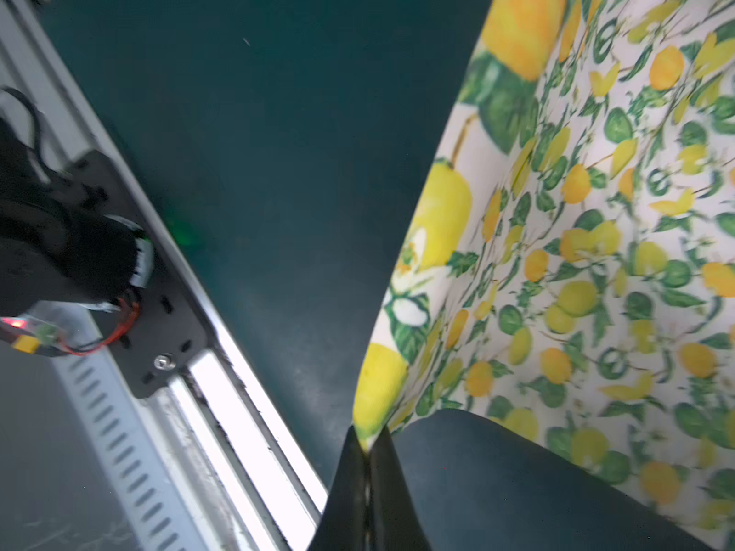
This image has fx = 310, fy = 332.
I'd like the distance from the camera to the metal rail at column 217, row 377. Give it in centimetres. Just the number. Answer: 23.3
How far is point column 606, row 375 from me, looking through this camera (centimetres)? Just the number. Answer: 21.0
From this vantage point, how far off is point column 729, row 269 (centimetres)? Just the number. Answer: 20.1
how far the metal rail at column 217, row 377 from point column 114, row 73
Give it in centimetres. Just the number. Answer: 28.1
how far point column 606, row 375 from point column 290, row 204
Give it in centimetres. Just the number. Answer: 25.3
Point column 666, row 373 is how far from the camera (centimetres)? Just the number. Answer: 20.7
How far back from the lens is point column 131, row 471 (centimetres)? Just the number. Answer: 22.8
